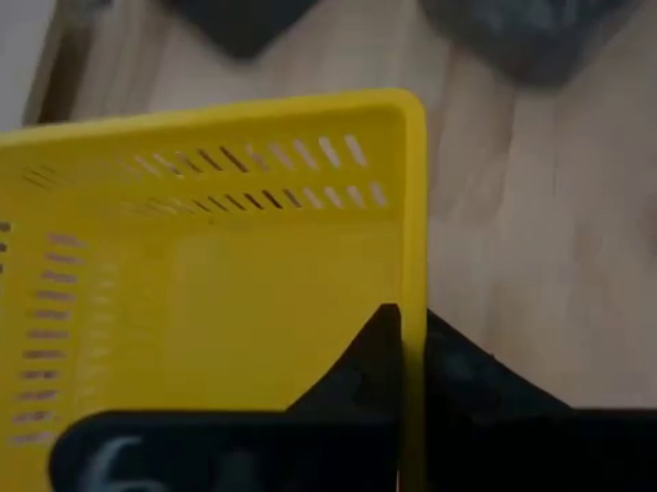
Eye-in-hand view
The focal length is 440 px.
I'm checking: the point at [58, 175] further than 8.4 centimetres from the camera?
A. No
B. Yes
B
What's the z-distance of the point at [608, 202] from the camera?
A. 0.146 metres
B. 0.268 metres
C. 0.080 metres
B
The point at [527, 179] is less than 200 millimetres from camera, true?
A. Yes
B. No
B
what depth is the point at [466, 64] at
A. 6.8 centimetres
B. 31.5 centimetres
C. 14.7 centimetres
B
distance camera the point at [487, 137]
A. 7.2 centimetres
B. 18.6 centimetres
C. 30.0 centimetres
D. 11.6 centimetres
C
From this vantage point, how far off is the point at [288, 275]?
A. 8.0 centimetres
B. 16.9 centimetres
B
